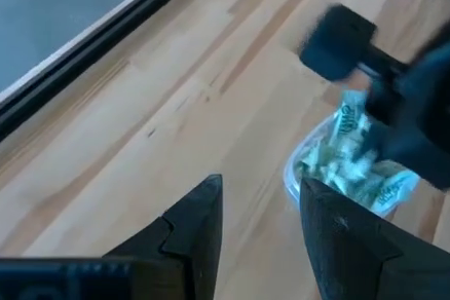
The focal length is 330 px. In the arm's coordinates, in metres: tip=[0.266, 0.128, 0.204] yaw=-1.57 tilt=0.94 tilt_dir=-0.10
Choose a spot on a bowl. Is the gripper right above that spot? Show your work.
Bowl: pixel (348, 166)
Spot straight below the gripper: (217, 292)
Offset right in the image ≈ 0.110 m
Offset up in the image ≈ 0.096 m
Image right, in the arm's axes = (cos(yaw), sin(yaw)) = (cos(-1.57), sin(-1.57)) = (0.001, -1.000)
Image up, in the arm's axes = (-sin(yaw), cos(yaw)) = (1.000, 0.001)
Move = offset right × image right + offset up × image up = 0.110 × (0.001, -1.000) + 0.096 × (1.000, 0.001) = (0.096, -0.110) m
Target = tip + move = (0.266, 0.128) + (0.096, -0.110) = (0.362, 0.018) m
Distance to move = √(0.096² + (-0.110)²) = 0.146 m
Lined up (within 0.02 m)? 0.146 ≥ 0.02, so no
